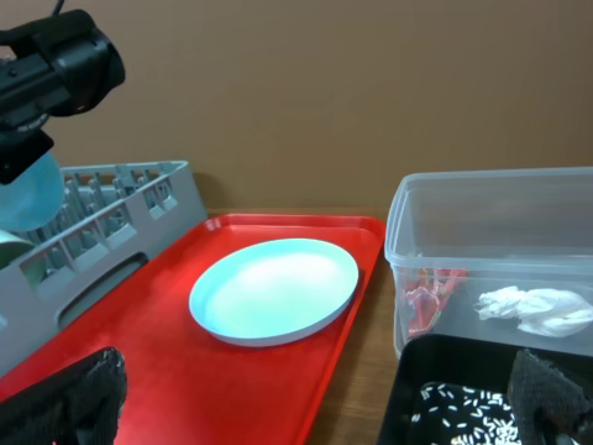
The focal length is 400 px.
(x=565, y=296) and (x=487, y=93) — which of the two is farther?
(x=487, y=93)

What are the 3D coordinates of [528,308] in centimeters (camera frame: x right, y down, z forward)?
(19.1, 7.1, 31.9)

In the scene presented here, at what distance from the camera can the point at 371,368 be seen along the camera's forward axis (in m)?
0.33

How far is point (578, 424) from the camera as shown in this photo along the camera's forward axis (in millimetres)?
68

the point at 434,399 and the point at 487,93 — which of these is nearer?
the point at 434,399

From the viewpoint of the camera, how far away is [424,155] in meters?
0.55

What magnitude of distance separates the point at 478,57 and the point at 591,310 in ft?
1.07

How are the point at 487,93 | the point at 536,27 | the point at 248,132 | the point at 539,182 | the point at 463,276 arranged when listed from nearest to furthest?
the point at 463,276 < the point at 539,182 < the point at 536,27 < the point at 487,93 < the point at 248,132

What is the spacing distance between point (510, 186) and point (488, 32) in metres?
0.20

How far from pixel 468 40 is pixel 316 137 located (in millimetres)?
237

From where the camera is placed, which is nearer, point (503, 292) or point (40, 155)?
point (503, 292)

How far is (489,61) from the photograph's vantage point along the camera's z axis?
1.561 feet

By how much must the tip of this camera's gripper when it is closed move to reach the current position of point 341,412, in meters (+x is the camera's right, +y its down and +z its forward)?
(0.030, 0.109, 0.207)

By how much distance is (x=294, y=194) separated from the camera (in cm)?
65.3

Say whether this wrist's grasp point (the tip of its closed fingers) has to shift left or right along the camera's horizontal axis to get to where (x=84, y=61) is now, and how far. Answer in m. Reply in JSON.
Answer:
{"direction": "left", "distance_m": 0.177}

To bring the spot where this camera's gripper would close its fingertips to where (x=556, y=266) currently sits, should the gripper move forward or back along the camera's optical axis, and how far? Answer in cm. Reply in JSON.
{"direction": "forward", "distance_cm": 16.2}

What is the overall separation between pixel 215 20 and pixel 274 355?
46.3cm

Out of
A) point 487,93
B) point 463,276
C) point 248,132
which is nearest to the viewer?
point 463,276

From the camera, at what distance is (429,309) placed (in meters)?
0.31

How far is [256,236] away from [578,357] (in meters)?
0.42

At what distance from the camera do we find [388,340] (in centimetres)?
36.0

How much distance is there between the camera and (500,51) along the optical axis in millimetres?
467

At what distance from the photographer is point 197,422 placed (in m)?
0.32

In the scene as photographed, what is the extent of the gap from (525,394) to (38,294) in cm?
46.1

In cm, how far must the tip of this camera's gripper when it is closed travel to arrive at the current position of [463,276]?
22.2

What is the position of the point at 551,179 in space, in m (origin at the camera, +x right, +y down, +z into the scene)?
(0.253, -0.042, 0.382)

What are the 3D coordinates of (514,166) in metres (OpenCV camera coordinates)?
(0.292, -0.075, 0.520)
